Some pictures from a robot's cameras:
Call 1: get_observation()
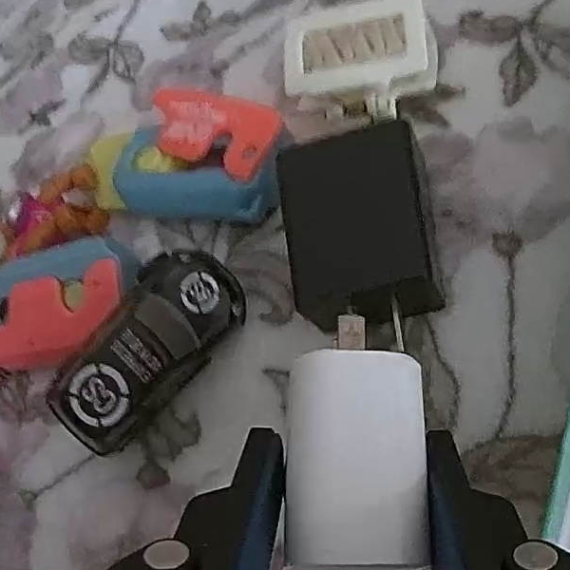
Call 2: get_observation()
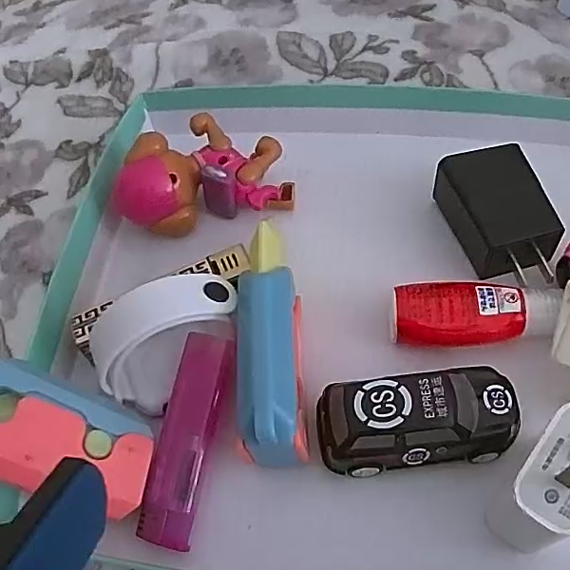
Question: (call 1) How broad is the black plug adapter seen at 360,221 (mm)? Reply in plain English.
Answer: For the black plug adapter seen at 360,221, the width is 40 millimetres.

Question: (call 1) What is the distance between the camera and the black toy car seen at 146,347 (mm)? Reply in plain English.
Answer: The black toy car seen at 146,347 sits 161 millimetres from the camera.

